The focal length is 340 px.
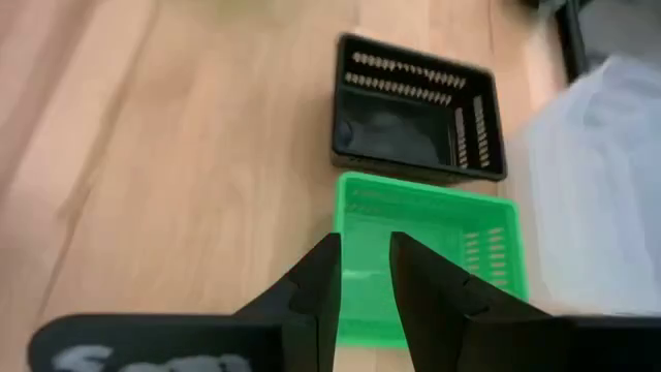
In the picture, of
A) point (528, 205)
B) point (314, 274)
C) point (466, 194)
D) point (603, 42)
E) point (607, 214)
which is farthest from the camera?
point (603, 42)

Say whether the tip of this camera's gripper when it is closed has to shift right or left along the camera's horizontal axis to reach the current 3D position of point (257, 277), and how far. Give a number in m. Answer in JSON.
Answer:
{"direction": "left", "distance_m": 0.068}

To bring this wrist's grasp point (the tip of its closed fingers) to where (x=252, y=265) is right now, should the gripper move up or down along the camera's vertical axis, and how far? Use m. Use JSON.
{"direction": "down", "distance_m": 0.041}

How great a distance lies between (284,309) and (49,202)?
257mm

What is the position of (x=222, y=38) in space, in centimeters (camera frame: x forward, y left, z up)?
(31.3, 10.3, 14.0)

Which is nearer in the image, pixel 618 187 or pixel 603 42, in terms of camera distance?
pixel 618 187

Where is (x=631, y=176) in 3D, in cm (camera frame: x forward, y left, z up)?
(33.5, -30.3, 1.2)

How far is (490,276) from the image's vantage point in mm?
271

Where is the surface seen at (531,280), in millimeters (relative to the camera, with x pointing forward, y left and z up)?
(280, -168, -78)

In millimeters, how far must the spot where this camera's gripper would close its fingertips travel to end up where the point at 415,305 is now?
31

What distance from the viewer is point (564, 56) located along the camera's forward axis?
17.66 inches

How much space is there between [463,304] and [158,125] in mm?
277

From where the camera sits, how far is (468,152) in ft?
1.047

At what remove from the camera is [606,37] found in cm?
49.7

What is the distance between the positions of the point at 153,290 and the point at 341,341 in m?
0.137

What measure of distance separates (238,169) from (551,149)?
26.6cm

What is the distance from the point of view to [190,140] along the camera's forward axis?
275mm

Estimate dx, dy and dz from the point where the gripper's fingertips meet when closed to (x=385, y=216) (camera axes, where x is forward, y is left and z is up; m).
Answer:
(0.186, -0.037, -0.007)

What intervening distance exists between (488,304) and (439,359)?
17 mm

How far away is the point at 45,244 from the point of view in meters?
0.224

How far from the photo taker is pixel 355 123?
1.051ft

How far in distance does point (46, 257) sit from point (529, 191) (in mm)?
375

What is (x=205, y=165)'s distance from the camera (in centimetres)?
27.1

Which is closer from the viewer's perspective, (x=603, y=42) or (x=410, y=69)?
(x=410, y=69)

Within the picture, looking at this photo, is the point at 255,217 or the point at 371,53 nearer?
the point at 255,217

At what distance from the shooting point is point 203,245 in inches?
9.93

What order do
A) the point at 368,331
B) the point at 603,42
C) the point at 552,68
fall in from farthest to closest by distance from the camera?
the point at 603,42, the point at 552,68, the point at 368,331
